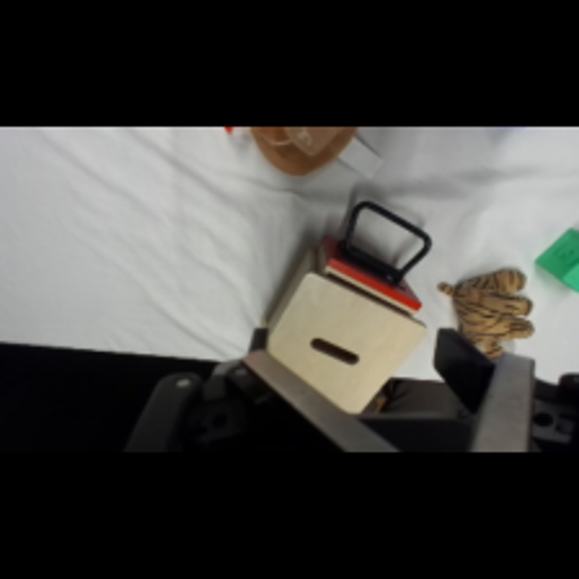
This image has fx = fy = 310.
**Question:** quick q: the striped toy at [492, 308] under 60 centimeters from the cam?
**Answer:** yes

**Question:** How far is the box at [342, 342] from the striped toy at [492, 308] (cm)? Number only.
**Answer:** 19.6

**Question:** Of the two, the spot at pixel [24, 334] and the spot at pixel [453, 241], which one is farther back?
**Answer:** spot at pixel [24, 334]

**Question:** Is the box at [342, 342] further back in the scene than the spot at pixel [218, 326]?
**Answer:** no

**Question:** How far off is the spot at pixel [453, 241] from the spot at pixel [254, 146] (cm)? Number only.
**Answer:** 28.4

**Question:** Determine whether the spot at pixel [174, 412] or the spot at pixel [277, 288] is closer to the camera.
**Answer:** spot at pixel [174, 412]

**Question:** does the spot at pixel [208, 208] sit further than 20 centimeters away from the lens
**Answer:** yes

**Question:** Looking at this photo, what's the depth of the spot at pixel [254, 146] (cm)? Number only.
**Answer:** 37.5

